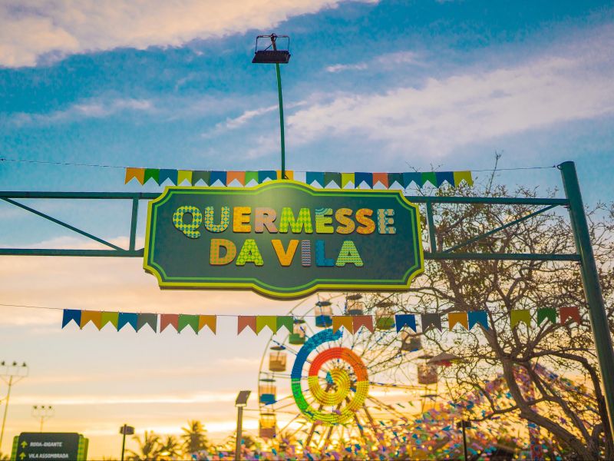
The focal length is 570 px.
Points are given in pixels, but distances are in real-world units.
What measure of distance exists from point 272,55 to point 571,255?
17.9 ft

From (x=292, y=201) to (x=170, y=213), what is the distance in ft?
6.51

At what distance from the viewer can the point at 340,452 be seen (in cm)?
2327

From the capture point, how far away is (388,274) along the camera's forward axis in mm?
9109

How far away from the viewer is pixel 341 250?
30.2 feet

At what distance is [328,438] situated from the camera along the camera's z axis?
24.3 m

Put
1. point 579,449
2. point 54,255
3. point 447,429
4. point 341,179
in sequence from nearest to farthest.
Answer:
point 54,255
point 341,179
point 579,449
point 447,429

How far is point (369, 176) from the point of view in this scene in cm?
1011

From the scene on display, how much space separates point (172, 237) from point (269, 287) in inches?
69.4

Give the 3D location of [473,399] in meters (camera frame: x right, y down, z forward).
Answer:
(4.22, 4.28, 14.59)

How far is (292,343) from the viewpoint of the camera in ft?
94.2

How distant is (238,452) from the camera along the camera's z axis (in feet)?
66.0

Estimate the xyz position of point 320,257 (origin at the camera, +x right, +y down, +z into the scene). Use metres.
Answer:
(0.21, 0.43, 9.08)

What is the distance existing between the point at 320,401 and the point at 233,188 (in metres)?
15.7

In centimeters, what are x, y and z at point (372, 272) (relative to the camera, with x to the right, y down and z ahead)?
(104, 66, 909)

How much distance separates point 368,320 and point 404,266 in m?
2.83

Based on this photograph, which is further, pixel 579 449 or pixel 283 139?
pixel 579 449

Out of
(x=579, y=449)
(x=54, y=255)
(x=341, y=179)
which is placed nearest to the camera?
(x=54, y=255)

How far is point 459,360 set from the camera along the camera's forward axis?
13828mm

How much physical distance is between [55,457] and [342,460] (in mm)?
16518

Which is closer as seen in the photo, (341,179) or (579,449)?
(341,179)

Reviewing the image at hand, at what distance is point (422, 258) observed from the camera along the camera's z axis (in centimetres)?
916

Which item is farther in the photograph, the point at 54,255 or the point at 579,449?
the point at 579,449
